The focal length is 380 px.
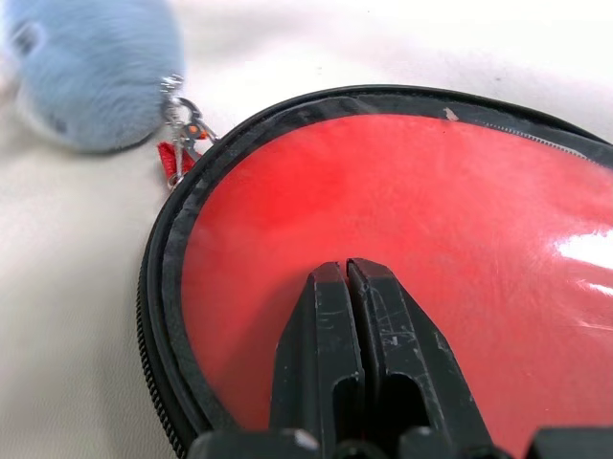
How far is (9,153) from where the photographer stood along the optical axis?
153mm

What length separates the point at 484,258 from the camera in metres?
0.12

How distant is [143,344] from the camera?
92mm

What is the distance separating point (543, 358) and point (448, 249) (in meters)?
0.04

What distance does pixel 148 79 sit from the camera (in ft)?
0.52

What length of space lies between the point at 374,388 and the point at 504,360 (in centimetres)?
5.5

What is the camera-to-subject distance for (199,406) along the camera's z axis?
0.08 metres

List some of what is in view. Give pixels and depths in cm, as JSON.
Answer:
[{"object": "little metal clip", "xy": [184, 135], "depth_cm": 15.6}, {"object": "table tennis paddle", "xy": [402, 219], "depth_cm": 12.6}]

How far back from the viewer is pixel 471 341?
100mm

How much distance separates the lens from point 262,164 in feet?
0.45

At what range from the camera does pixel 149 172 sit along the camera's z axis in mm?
155

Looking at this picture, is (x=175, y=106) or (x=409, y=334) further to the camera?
(x=175, y=106)

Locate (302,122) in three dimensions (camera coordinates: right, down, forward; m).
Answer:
(-0.002, -0.044, 0.152)

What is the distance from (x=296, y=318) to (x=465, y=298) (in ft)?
0.20

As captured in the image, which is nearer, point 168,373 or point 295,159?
point 168,373

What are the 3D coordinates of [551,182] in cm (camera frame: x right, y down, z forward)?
(9.2, -1.8, 14.0)

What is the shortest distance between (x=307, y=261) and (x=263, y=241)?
1.5cm

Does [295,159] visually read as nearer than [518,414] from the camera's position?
No
